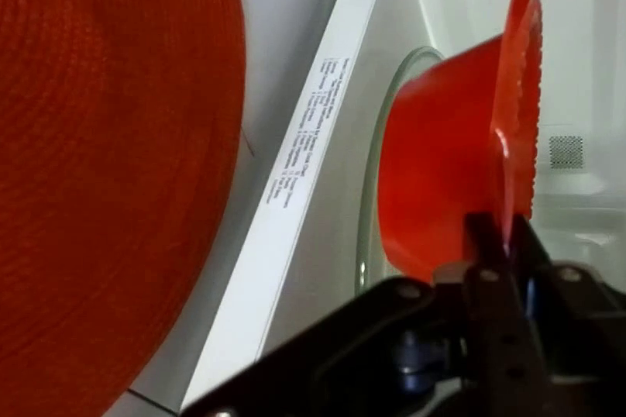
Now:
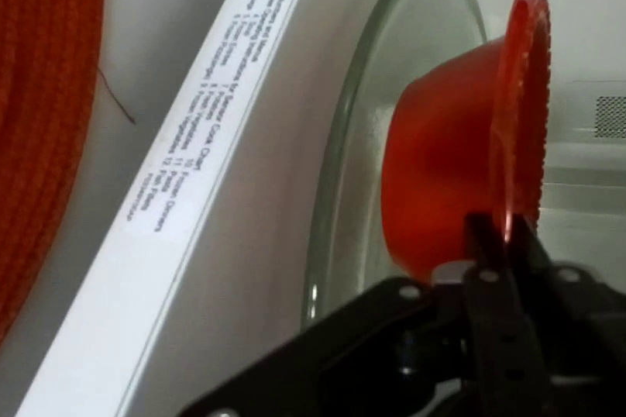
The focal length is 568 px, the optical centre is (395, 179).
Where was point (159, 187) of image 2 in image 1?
[282, 186]
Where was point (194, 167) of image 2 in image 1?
[300, 175]
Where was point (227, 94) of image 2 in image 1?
[314, 136]
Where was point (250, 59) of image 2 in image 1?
[325, 116]
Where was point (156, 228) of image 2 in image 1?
[283, 206]
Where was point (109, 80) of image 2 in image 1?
[245, 132]
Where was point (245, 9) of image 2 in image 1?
[318, 89]
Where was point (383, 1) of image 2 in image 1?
[394, 79]
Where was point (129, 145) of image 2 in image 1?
[252, 168]
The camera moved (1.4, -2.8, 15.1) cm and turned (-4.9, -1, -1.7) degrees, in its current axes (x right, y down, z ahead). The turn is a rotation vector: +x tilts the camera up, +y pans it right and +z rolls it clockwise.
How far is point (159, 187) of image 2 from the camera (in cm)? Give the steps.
In image 1: (282, 186)
Lens distortion: small
Corrected for the turn = (282, 186) rotated by (4.9, 1, 1.7) degrees = (293, 134)
Shift in x = 293 - 159 = 134 px
Pixels from centre = 293 - 395 = -102 px
Depth = (focal length · move right - pixels from centre · move ahead) / shift = (568 · 1.4 - (-102) · 15.1) / 134 = (795.2 - (-1540.2)) / 134 = 2335.4 / 134 = 17.4 cm
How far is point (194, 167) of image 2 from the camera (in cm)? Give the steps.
In image 1: (300, 175)
Lens distortion: small
Corrected for the turn = (300, 175) rotated by (4.9, 1, 1.7) degrees = (311, 124)
Shift in x = 311 - 194 = 117 px
Pixels from centre = 311 - 395 = -84 px
Depth = (focal length · move right - pixels from centre · move ahead) / shift = (568 · 1.4 - (-84) · 15.1) / 117 = (795.2 - (-1268.4)) / 117 = 2063.6 / 117 = 17.6 cm
